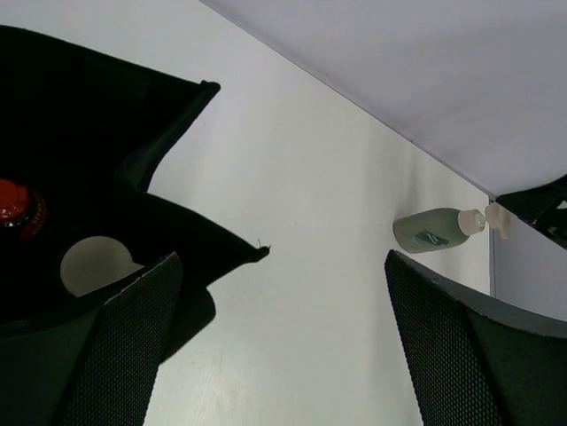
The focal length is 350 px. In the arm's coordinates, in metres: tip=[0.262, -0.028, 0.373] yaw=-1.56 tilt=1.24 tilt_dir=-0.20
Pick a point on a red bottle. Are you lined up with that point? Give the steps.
Red bottle: at (12, 205)
Spot straight below the gripper: (216, 278)
Gap right in the picture: about -0.123 m
Gap up in the picture: about 0.050 m
Picture right, in the arm's axes = (cos(yaw), sin(yaw)) = (cos(-1.56), sin(-1.56)) = (0.011, -1.000)
Picture up, in the arm's axes = (-sin(yaw), cos(yaw)) = (1.000, 0.011)
Move = gap right * picture right + gap up * picture up = -0.123 * (0.011, -1.000) + 0.050 * (1.000, 0.011) = (0.049, 0.124) m
Goal = tip + move = (0.262, -0.028) + (0.049, 0.124) = (0.311, 0.096) m
Distance to move = sqrt(0.049^2 + 0.124^2) = 0.133 m
Lined up (within 0.02 m)? 0.133 >= 0.02, so no
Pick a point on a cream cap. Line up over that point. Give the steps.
Cream cap: at (91, 264)
Spot straight below the gripper: (216, 278)
Gap right in the picture: about -0.071 m
Gap up in the picture: about 0.013 m
Picture right, in the arm's axes = (cos(yaw), sin(yaw)) = (cos(-1.56), sin(-1.56)) = (0.011, -1.000)
Picture up, in the arm's axes = (-sin(yaw), cos(yaw)) = (1.000, 0.011)
Move = gap right * picture right + gap up * picture up = -0.071 * (0.011, -1.000) + 0.013 * (1.000, 0.011) = (0.012, 0.071) m
Goal = tip + move = (0.262, -0.028) + (0.012, 0.071) = (0.274, 0.043) m
Distance to move = sqrt(0.012^2 + 0.071^2) = 0.072 m
Lined up before moving (within 0.02 m)? 0.072 >= 0.02, so no
